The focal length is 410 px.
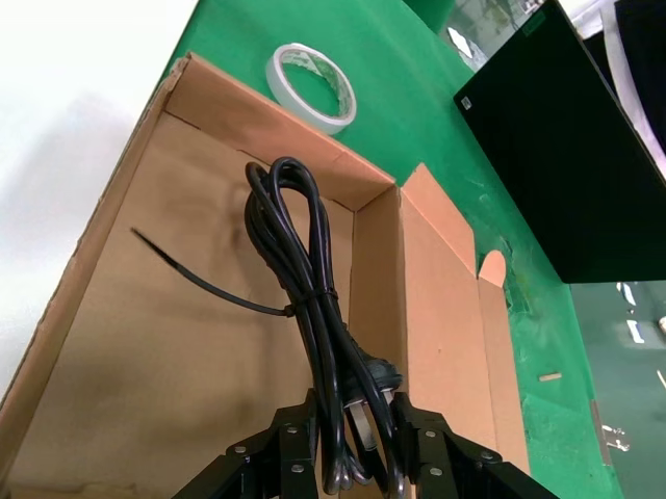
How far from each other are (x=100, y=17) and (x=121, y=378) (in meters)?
0.239

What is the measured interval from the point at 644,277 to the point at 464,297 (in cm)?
25.1

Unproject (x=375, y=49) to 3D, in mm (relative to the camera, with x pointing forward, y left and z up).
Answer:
(500, -49, 251)

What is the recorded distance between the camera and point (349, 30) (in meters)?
0.477

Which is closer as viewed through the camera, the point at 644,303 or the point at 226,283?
the point at 226,283

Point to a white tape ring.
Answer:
[310,85]

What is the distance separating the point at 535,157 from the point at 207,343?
46.9 cm

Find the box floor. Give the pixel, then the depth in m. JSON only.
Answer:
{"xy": [136, 344], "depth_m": 0.209}

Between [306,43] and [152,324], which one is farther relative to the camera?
[306,43]

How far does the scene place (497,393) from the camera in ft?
1.266

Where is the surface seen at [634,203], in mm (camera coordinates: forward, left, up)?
(433, -321, 53)

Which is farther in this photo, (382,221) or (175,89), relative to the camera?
(382,221)

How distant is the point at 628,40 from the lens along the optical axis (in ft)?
2.591

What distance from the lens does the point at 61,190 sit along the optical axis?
0.705 ft

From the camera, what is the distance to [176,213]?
250 millimetres

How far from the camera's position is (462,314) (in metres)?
0.369

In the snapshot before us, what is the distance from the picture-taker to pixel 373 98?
453mm

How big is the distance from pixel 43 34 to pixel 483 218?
0.459 meters

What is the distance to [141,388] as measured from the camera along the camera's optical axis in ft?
0.665
